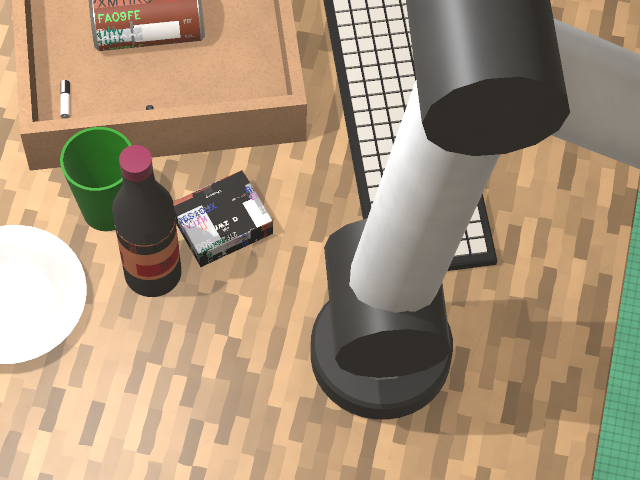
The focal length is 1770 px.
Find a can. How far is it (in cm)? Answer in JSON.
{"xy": [145, 23], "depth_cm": 192.3}
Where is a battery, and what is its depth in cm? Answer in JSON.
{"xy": [64, 99], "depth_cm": 192.8}
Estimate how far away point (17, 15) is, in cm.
190.5
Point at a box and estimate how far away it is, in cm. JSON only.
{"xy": [222, 218], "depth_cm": 184.4}
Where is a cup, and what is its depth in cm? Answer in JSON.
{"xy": [94, 170], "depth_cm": 185.6}
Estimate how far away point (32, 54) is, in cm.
194.4
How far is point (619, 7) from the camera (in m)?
2.012
